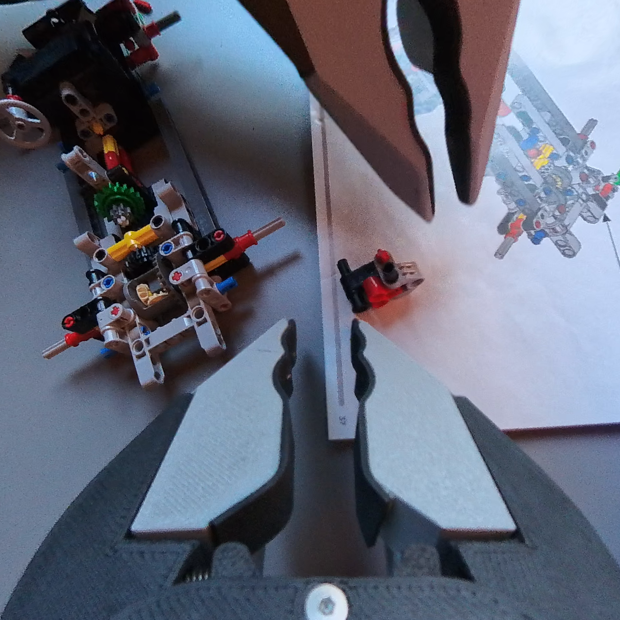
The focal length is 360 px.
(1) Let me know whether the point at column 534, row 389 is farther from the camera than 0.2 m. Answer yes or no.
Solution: no
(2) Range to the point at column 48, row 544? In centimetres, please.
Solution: I'd say 5.8 cm.
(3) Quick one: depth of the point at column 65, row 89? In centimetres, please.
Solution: Roughly 20.5 cm from the viewpoint.
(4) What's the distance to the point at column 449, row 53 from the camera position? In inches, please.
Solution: 4.6 in, roughly.
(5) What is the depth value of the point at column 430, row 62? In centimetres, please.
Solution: The point at column 430, row 62 sits about 14.2 cm away.
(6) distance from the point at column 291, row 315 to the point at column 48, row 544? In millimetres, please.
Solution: It comes to 125 mm.
